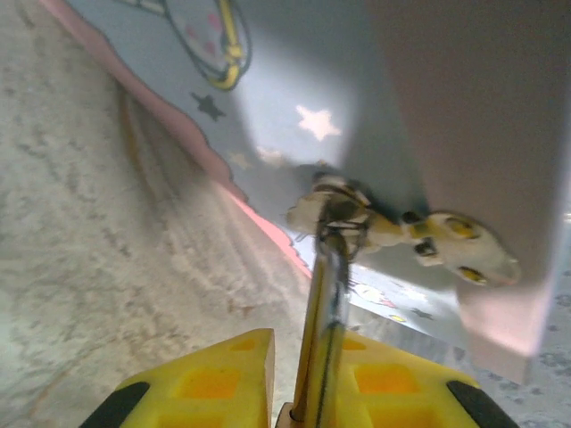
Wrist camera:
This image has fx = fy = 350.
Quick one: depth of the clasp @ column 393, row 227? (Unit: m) Estimated at 0.057 metres.
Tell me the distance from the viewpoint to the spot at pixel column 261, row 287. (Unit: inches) The camera is 4.6 inches from the spot at pixel column 261, row 287.
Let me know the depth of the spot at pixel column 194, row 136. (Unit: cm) Approximately 7.5 centimetres.
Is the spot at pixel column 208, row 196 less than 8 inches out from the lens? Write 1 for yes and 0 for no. 1
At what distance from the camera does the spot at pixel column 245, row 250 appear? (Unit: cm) Depth: 10.7 centimetres.
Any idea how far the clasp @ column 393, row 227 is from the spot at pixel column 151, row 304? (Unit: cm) 6.2 centimetres
